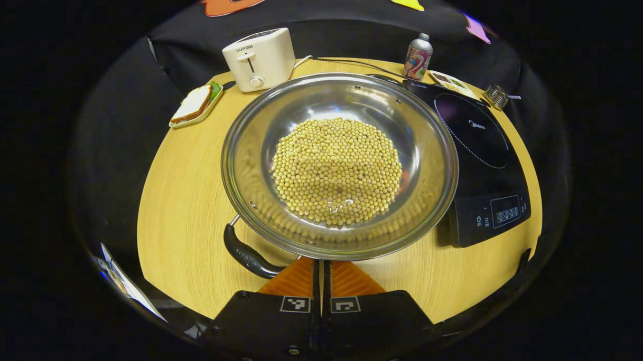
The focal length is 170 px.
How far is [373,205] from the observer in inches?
6.85

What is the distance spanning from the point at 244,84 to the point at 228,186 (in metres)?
0.300

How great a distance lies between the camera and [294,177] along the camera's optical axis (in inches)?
7.53

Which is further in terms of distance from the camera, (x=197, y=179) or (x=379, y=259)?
(x=197, y=179)

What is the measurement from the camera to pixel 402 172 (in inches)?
7.32

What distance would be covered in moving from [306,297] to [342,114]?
0.761 ft

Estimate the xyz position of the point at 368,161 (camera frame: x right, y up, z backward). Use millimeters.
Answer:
(56, 26, -196)

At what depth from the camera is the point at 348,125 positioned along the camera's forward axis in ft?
0.703

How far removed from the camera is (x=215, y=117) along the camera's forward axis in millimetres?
289

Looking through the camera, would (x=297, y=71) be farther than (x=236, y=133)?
Yes

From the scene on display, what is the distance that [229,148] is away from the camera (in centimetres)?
15.2

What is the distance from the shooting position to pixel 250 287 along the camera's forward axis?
0.521 ft

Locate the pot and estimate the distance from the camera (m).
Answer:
(339,165), 0.195 m

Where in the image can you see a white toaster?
(260, 59)

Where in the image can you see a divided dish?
(453,84)

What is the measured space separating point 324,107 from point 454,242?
257 millimetres

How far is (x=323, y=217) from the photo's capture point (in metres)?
0.173

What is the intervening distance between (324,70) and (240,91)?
224 mm

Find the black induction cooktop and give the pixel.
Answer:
(478,163)

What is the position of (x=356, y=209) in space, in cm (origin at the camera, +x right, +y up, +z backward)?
(3.7, -3.5, -17.5)

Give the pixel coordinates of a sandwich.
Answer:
(194,105)

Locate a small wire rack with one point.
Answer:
(496, 96)
